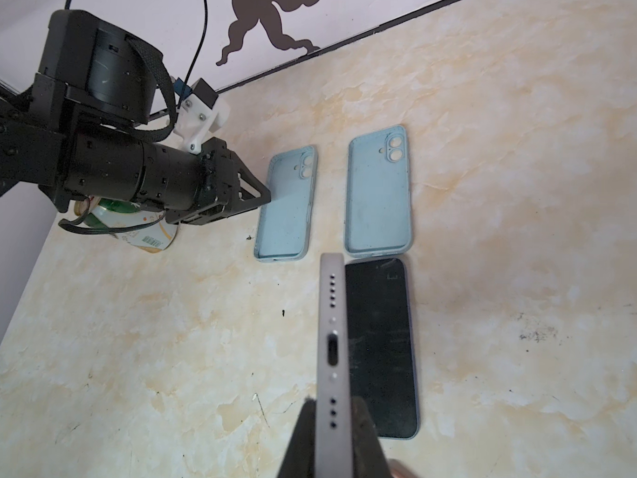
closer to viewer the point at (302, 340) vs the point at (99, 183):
the point at (99, 183)
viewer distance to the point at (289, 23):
51.4 cm
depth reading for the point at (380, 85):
42.1 cm
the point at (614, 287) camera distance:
22.9 cm
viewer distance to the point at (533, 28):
34.7 cm
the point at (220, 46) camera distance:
56.2 cm
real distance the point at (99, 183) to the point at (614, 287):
42.3 cm
